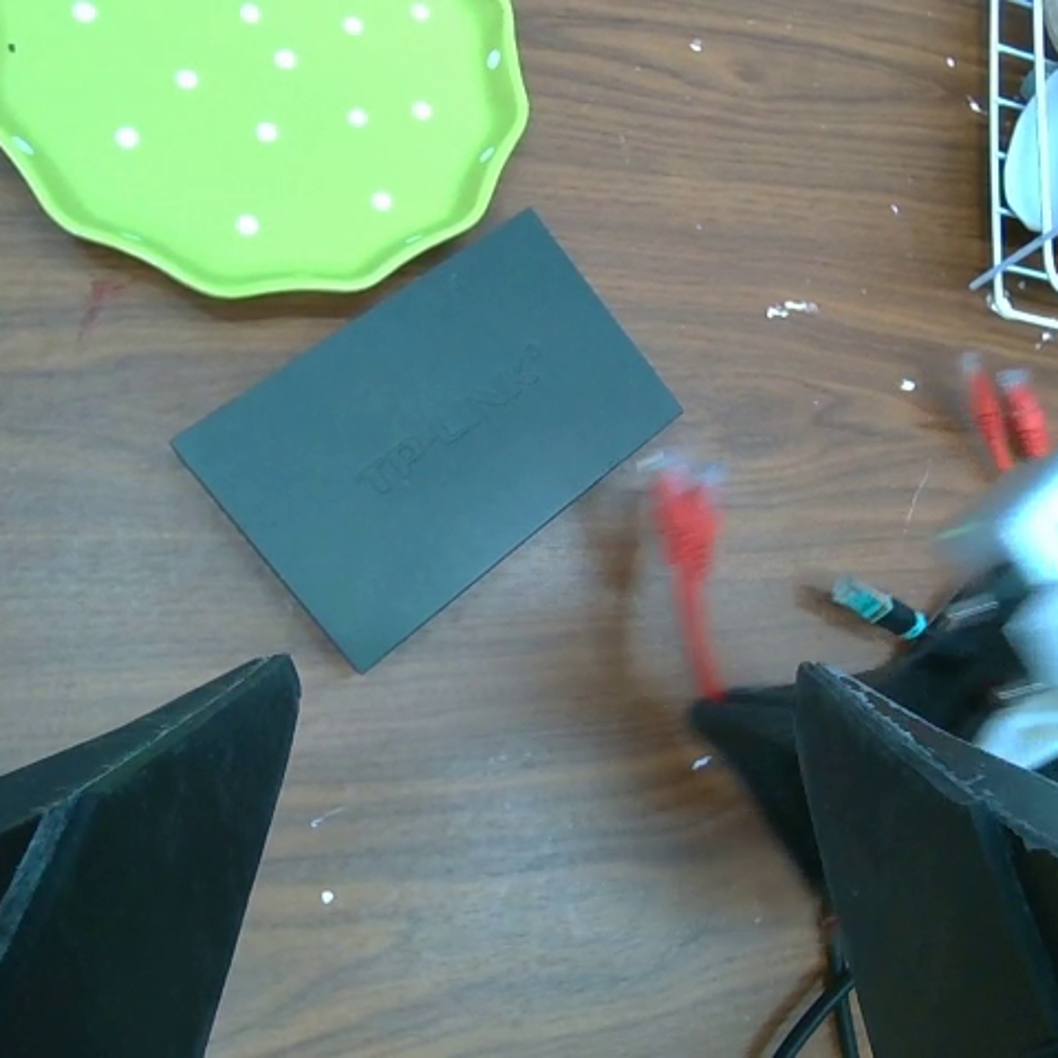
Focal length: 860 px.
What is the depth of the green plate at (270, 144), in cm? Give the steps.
Actual size ≈ 17.2 cm
Opposite edges: (3, 148), (512, 148)
Size in the image = 512 - 3 = 509 px
Distance from the camera = focal length · actual size / size in the image = 860 · 17.2 / 509 = 29.1 cm
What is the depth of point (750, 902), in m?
0.349
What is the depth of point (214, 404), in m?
0.306
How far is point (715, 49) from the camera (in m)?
0.398
